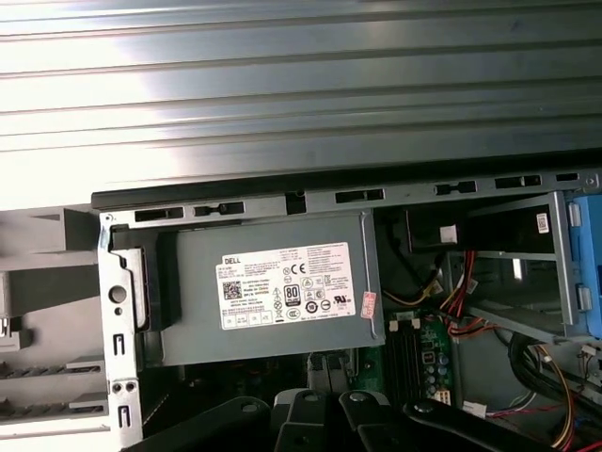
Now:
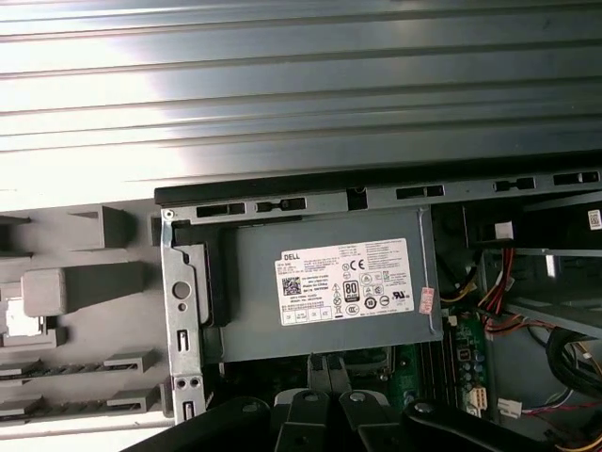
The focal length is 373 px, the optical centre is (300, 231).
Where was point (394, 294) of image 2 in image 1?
[335, 298]
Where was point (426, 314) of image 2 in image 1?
[368, 318]
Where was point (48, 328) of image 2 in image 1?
[12, 330]
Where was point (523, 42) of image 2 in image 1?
[491, 44]
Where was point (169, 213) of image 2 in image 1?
[108, 217]
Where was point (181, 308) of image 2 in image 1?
[117, 312]
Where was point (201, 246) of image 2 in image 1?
[139, 250]
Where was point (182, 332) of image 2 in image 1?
[119, 337]
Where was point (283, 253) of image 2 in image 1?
[224, 257]
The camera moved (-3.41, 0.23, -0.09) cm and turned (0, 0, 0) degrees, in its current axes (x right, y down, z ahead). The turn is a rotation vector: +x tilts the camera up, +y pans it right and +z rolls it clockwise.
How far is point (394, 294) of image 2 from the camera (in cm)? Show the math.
Match in image 1: (335, 298)
Lens distortion: small
Without the rotation = (335, 298) rotated by (0, 0, 0) degrees = (335, 298)
Shift in x = 335 - 394 = -59 px
Pixels from centre = 335 - 300 = 35 px
Depth = (focal length * move right - pixels from centre * move ahead) / shift = (373 * (-3.41) - 35 * (-0.09)) / (-59) = (-1271.93 - (-3.15)) / (-59) = -1268.78 / (-59) = 21.5 cm
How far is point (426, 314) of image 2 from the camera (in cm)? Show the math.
Match in image 1: (368, 318)
Lens distortion: small
Without the rotation = (368, 318) rotated by (0, 0, 0) degrees = (368, 318)
Shift in x = 368 - 426 = -58 px
Pixels from centre = 368 - 300 = 68 px
Depth = (focal length * move right - pixels from centre * move ahead) / shift = (373 * (-3.41) - 68 * (-0.09)) / (-58) = (-1271.93 - (-6.12)) / (-58) = -1265.81 / (-58) = 21.8 cm
